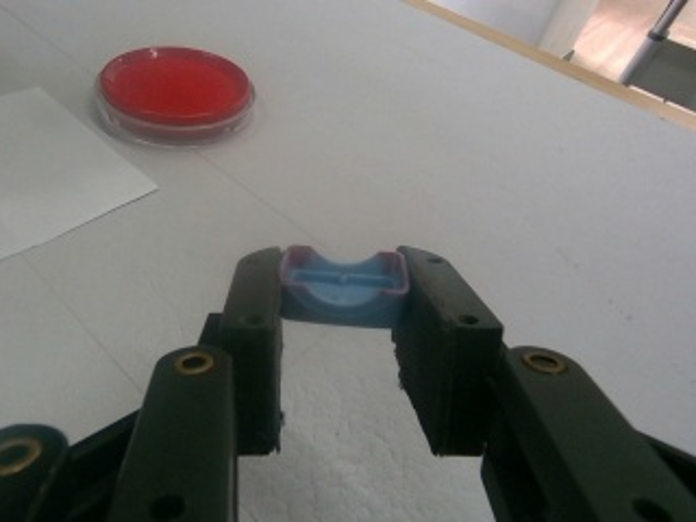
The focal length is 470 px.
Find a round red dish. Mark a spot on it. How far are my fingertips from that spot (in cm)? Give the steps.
Where the fingertips would meet: at (334, 288), depth: about 11.2 cm
Round red dish: at (175, 92), depth: about 23.8 cm
Forward = object depth - fingertip depth = 23.8 - 11.2 = 12.6 cm
Right of the fingertips: about -7.0 cm
Down from the fingertips: about -9.1 cm
Straight-line distance = sqrt(forward^2 + right^2 + down^2) = sqrt(12.6^2 + (-7.0)^2 + (-9.1)^2) = 17.0 cm
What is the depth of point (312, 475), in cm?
13.4
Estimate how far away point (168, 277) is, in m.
0.174
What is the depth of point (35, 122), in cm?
22.5
